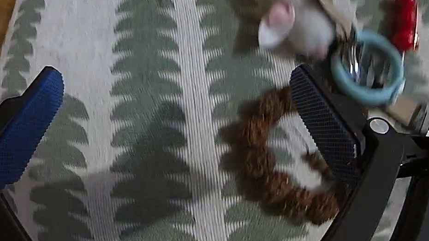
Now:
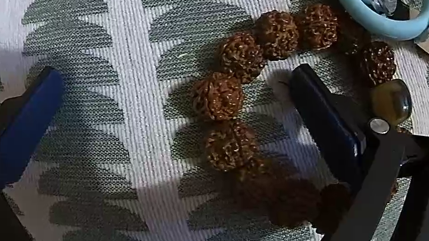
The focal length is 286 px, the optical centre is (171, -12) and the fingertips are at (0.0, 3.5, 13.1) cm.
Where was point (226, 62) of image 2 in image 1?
[260, 111]
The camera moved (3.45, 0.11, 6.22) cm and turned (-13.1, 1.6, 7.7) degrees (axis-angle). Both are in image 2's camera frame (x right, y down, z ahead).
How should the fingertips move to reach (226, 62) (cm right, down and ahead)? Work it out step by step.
Match in image 1: (260, 111)
Lens distortion: too large to triangulate
Depth ≈ 9.9 cm
Right of the camera ≈ 2.0 cm
Down from the camera ≈ 2.7 cm
From the fingertips = (right, down, depth) − fingertips = (2.0, 2.7, 9.9) − (0.0, 3.5, 13.1) = (2.0, -0.8, -3.2) cm
Between the fingers? maybe
